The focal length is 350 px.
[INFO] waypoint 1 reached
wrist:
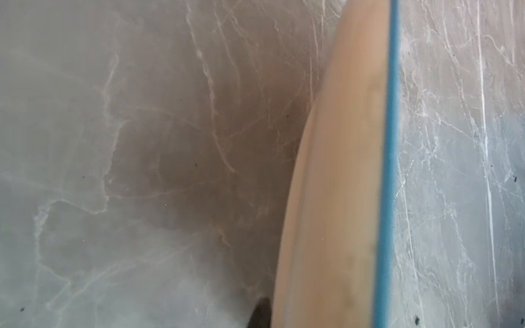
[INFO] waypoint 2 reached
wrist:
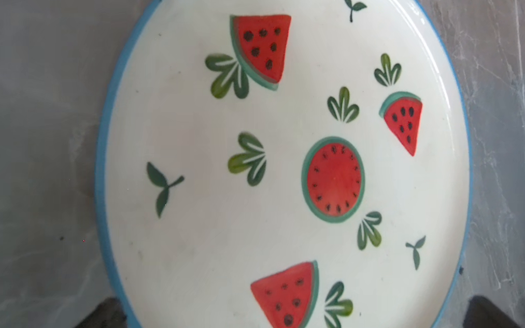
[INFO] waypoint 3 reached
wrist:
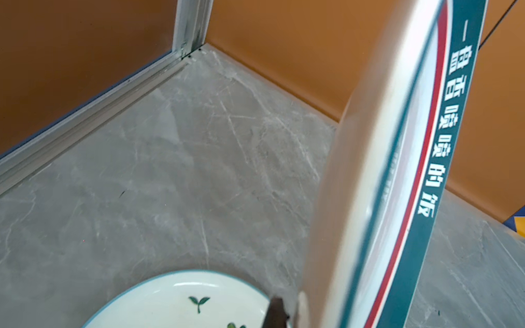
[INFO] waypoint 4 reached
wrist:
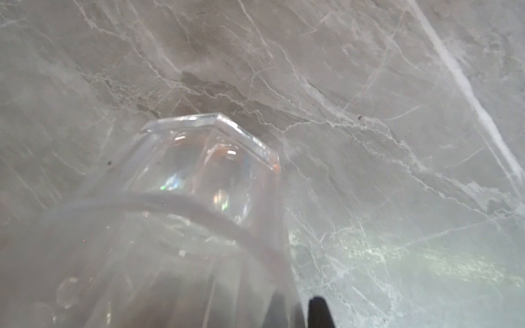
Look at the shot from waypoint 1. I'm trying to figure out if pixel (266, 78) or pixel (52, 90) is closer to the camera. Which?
pixel (52, 90)
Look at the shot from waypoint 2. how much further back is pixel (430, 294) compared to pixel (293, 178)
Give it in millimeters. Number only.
32
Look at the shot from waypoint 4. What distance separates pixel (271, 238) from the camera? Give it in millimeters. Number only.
178
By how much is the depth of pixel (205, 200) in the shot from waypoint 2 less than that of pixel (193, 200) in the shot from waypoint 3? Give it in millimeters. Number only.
268
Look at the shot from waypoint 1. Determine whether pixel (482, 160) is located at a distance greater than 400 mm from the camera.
No
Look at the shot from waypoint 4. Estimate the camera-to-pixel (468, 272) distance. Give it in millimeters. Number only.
163
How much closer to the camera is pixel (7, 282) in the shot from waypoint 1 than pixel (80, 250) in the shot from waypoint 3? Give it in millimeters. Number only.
205
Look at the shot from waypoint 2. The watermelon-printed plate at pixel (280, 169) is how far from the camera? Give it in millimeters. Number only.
160
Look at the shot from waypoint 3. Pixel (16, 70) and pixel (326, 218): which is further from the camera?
pixel (16, 70)
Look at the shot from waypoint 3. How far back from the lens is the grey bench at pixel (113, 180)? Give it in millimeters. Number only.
401
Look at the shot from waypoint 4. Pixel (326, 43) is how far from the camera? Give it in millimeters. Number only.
156
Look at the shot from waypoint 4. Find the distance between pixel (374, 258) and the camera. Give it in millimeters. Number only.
171
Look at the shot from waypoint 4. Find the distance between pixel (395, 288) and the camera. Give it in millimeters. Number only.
172
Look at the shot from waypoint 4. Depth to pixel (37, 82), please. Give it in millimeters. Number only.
187
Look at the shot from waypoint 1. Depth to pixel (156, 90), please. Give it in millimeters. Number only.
168
